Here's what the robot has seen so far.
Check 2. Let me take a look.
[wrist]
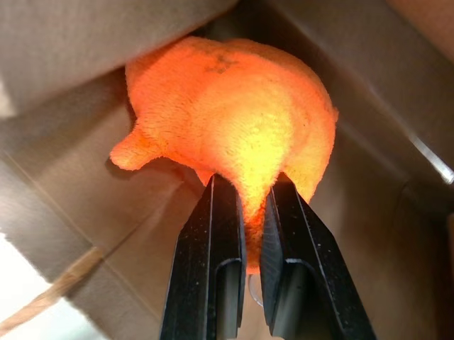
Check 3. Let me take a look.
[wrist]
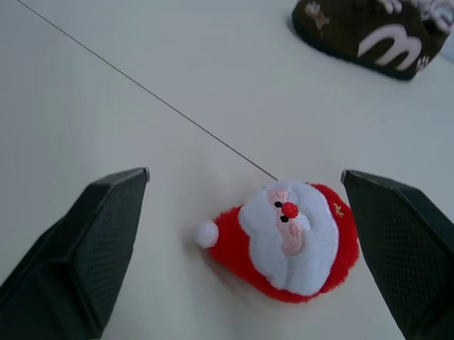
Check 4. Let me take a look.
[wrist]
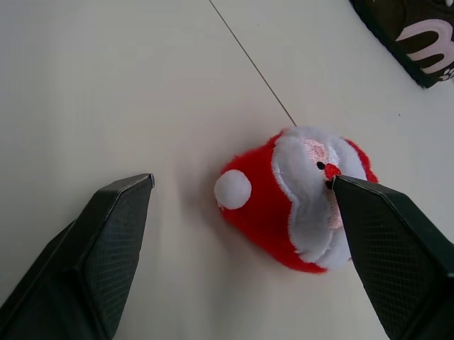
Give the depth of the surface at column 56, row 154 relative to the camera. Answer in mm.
105 mm.
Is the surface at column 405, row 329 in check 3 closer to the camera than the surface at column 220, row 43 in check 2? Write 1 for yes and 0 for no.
1
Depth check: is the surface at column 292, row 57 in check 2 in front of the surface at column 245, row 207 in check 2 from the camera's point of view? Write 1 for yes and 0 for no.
0
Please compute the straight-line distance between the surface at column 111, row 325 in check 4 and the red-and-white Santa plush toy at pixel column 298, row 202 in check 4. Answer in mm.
77 mm.
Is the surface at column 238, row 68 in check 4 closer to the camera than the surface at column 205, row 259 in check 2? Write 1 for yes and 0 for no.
0
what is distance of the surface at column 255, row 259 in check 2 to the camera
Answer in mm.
78 mm.
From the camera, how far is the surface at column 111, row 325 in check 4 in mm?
66 mm.
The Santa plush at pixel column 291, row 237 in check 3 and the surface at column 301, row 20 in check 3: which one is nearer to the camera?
The Santa plush at pixel column 291, row 237 in check 3.
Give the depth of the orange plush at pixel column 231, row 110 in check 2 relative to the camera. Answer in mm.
86 mm.
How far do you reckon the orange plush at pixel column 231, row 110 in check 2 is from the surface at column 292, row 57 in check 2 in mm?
52 mm.
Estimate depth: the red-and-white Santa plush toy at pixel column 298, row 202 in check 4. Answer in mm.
112 mm.
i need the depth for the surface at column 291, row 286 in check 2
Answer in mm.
64 mm.
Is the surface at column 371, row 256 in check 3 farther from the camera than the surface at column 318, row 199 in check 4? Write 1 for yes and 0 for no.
0
